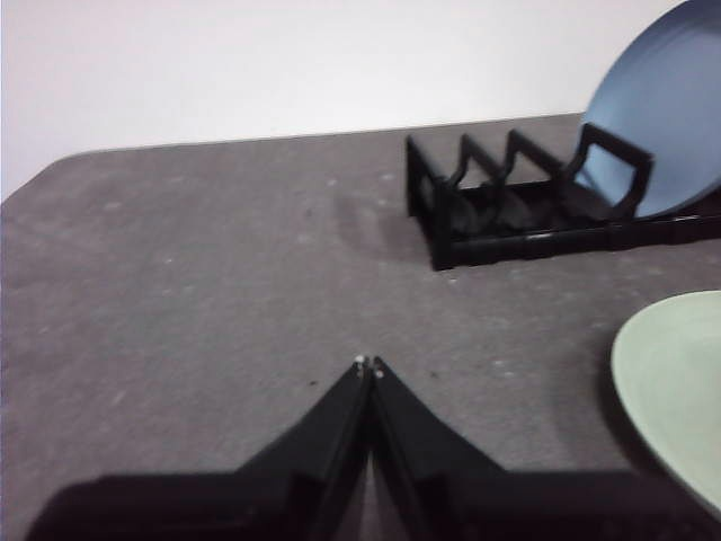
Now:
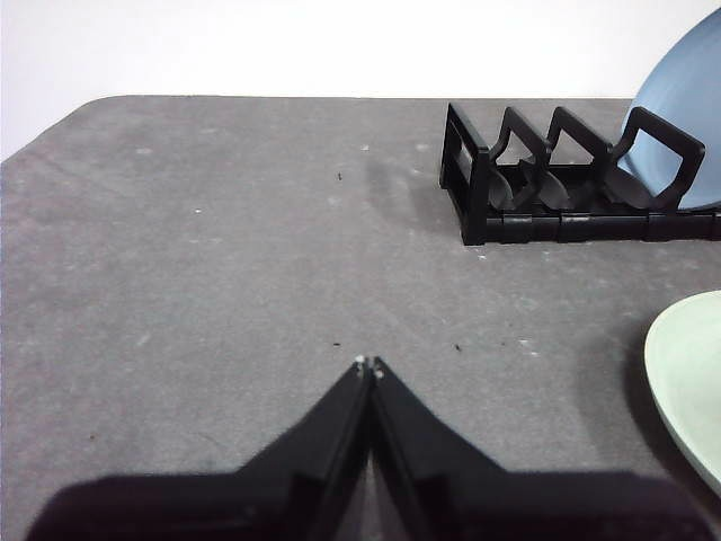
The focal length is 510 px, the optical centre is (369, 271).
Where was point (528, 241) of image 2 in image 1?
[496, 261]
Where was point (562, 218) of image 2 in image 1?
[525, 236]
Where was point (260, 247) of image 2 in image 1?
[233, 291]
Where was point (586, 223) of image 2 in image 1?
[549, 239]
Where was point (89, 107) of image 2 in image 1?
[55, 167]
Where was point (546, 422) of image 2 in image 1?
[525, 441]
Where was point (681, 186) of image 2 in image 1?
[637, 195]
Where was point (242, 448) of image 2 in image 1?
hidden
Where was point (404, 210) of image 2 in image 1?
[374, 241]
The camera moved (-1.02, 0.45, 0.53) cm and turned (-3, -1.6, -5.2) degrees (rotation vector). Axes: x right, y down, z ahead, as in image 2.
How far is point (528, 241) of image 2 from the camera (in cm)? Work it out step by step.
In image 1: (496, 261)
Lens distortion: small
Corrected for the turn = (496, 261) rotated by (3, 1.6, 5.2) degrees = (513, 246)
Shift in x = 513 - 528 = -15 px
Pixels from centre = 513 - 369 = 144 px
Depth = (focal length * move right - pixels from centre * move ahead) / shift = (510 * (-1.02) - 144 * 0.53) / (-15) = (-520.2 - 76.32) / (-15) = -596.52 / (-15) = 39.8 cm
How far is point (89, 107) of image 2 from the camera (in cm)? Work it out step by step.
In image 1: (55, 167)
Lens distortion: small
Corrected for the turn = (55, 167) rotated by (3, 1.6, 5.2) degrees = (82, 113)
Shift in x = 82 - 89 = -7 px, too small to triangulate
Depth by eye ~ 67.5 cm
